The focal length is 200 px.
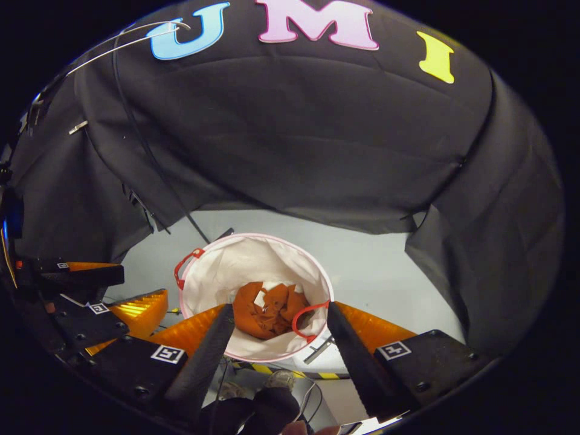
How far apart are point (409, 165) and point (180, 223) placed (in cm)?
139.0

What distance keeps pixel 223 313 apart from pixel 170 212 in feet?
3.732

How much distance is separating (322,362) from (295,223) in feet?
3.027

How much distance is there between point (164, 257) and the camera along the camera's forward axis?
1022mm

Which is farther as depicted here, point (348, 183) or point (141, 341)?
point (348, 183)

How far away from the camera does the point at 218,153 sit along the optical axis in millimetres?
753

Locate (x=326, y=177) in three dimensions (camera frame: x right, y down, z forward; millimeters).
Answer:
(173, -213, 878)

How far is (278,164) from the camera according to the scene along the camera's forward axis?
0.814m

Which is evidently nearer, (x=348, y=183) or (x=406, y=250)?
(x=348, y=183)

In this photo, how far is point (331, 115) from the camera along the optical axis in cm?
58.4

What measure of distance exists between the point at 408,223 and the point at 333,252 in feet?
2.060

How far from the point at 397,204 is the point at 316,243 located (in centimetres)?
56.9

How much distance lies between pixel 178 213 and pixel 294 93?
98.5 cm

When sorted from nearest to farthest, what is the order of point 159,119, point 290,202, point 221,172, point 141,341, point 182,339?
1. point 141,341
2. point 182,339
3. point 159,119
4. point 221,172
5. point 290,202

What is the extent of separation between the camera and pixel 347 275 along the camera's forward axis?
1.064 m

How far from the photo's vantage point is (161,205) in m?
0.954

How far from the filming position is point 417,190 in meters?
0.893

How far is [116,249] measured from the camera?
3.071 ft

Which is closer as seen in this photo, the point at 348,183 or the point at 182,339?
the point at 182,339

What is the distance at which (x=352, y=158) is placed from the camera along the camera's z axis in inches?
29.97

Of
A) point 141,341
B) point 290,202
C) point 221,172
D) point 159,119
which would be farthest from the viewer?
point 290,202

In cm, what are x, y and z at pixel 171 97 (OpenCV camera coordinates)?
(-42.9, -51.6, 48.3)

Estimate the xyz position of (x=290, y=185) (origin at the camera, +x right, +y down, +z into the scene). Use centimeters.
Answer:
(0.6, -17.8, 94.2)
